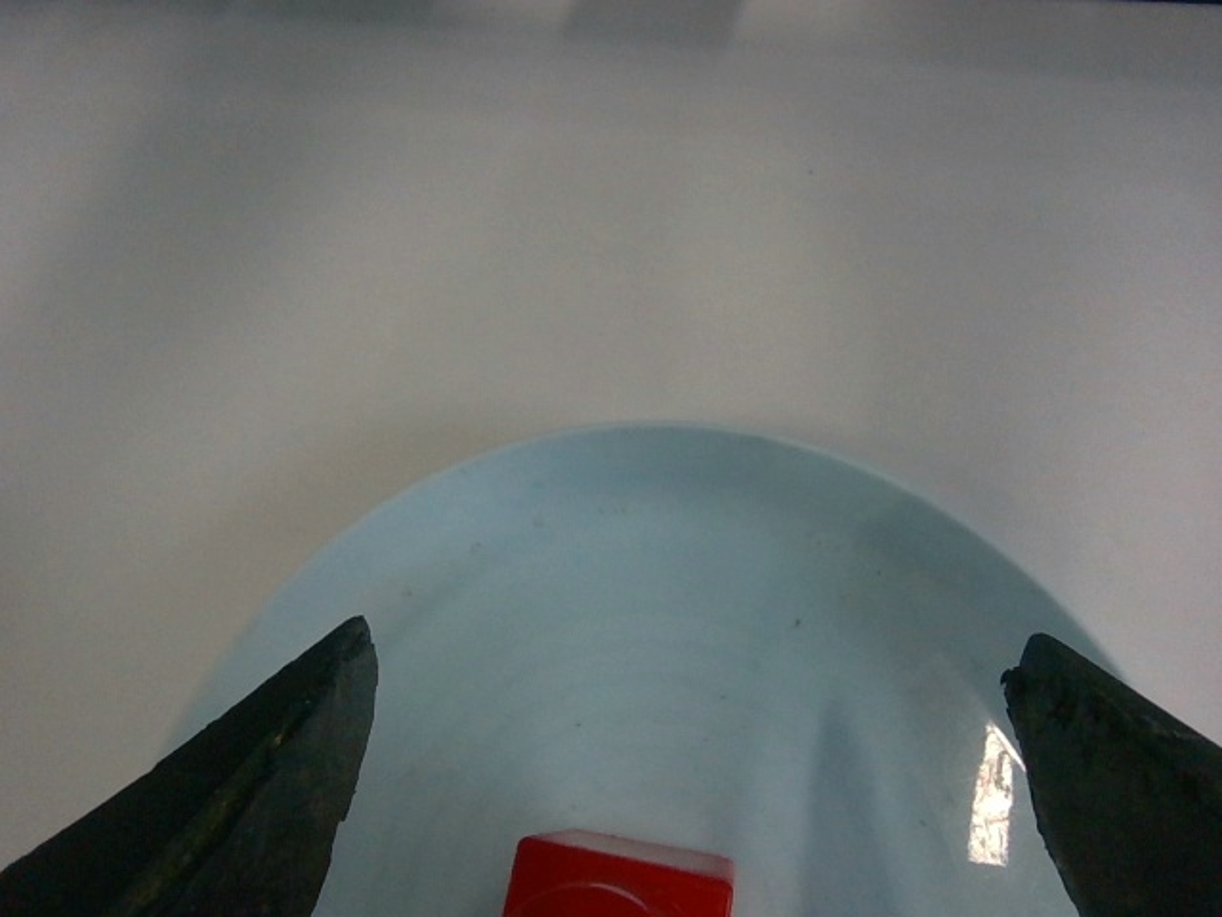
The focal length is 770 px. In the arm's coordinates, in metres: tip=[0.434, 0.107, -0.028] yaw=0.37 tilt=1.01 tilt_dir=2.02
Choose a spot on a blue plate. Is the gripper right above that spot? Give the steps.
Blue plate: at (667, 572)
Going straight down, the gripper lands at: (703, 718)
Error right in the image ≈ -0.007 m
Error up in the image ≈ 0.029 m
Image right, in the arm's axes = (cos(yaw), sin(yaw)) = (cos(0.37), sin(0.37)) = (0.932, 0.362)
Image up, in the arm's axes = (-sin(yaw), cos(yaw)) = (-0.362, 0.932)
Move = error right × image right + error up × image up = -0.007 × (0.932, 0.362) + 0.029 × (-0.362, 0.932) = (-0.017, 0.024) m
Target = tip + move = (0.434, 0.107) + (-0.017, 0.024) = (0.417, 0.131) m
Length of the move = √((-0.017)² + 0.024²) = 0.029 m
Lined up (within 0.02 m)? 0.029 ≥ 0.02, so no
